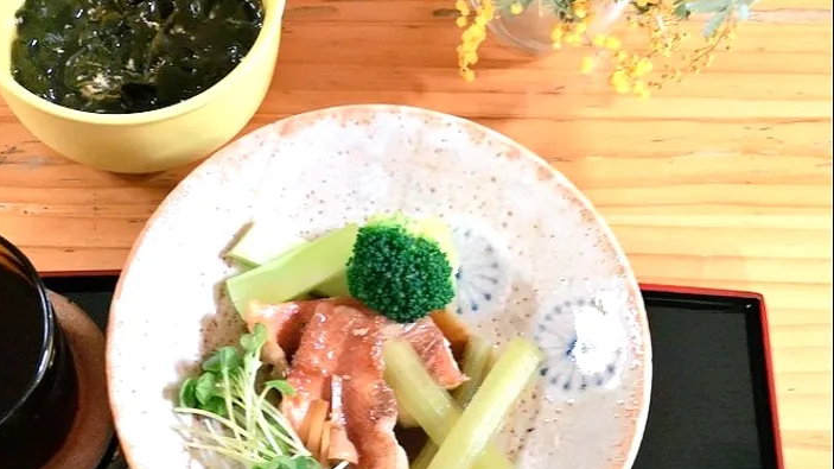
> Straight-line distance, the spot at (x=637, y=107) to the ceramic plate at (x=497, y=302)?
approx. 0.110 m
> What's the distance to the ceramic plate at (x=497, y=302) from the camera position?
approx. 0.521 m
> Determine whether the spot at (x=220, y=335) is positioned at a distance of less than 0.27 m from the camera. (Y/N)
N
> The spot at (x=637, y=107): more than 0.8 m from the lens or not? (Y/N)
N
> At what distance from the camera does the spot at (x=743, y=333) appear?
approx. 0.537 m
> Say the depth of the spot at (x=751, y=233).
approx. 0.547 m
